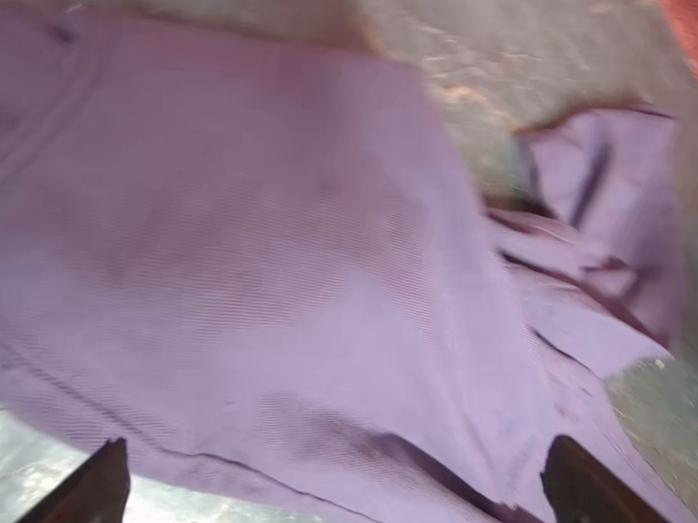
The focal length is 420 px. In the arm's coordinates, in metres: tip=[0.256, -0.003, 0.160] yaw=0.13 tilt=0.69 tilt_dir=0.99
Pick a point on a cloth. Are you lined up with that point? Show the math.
Cloth: at (256, 325)
Spot straight below the gripper: (232, 355)
Gap right in the picture ≈ 0.009 m
Gap up in the picture ≈ 0.012 m
Picture right, in the arm's axes = (cos(yaw), sin(yaw)) = (cos(0.13), sin(0.13)) = (0.992, 0.130)
Picture up, in the arm's axes = (-sin(yaw), cos(yaw)) = (-0.130, 0.992)
Move = gap right * picture right + gap up * picture up = 0.009 * (0.992, 0.130) + 0.012 * (-0.130, 0.992) = (0.007, 0.013) m
Target = tip + move = (0.256, -0.003) + (0.007, 0.013) = (0.263, 0.010) m
Length of the move = sqrt(0.007^2 + 0.013^2) = 0.015 m
Lined up (within 0.02 m)? 0.015 < 0.02, so yes
